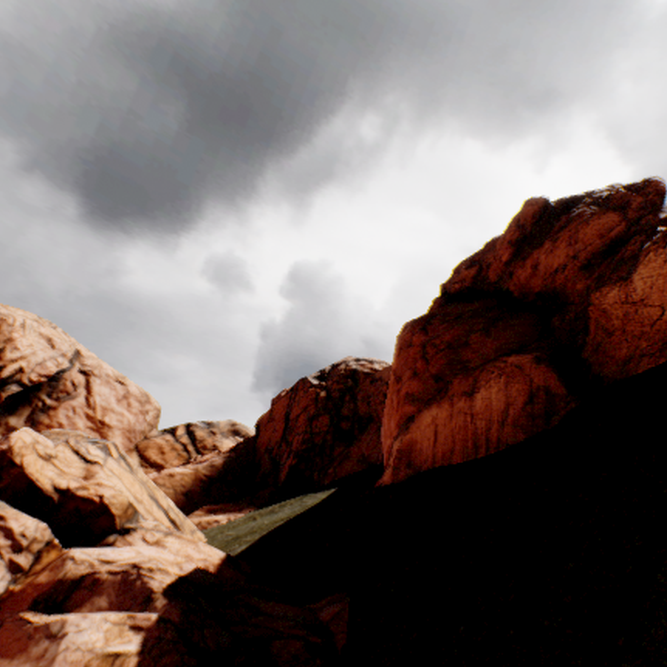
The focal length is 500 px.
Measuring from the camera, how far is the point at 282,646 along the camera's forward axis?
9.27m

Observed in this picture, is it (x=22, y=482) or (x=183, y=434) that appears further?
(x=183, y=434)

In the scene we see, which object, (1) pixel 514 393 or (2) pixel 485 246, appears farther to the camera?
(2) pixel 485 246

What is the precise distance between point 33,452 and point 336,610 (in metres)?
11.3

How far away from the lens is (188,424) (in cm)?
6673

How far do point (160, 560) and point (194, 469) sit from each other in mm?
23861

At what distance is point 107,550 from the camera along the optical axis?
1204cm

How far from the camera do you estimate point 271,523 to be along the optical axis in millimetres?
21738

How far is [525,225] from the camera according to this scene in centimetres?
1752

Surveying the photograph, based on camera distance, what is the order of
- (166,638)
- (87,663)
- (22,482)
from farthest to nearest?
(22,482) > (166,638) > (87,663)

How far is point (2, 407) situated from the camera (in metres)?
50.4

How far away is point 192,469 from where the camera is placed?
35128 millimetres

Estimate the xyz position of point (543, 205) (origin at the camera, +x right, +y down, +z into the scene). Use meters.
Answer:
(6.82, -4.20, 17.43)

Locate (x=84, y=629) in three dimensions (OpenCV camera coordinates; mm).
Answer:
(-4392, 5229, 8154)

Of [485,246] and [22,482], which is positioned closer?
[22,482]

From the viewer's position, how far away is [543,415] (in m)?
14.4

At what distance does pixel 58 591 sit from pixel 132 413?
57.1m

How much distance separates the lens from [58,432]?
20131 millimetres

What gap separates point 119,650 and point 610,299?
13185 mm

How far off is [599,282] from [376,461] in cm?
1954

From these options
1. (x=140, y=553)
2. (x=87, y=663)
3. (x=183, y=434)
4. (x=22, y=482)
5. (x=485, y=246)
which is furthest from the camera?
(x=183, y=434)

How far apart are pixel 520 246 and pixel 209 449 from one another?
53744 millimetres

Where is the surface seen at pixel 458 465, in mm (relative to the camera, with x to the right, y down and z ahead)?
(3646, 3947, 15245)
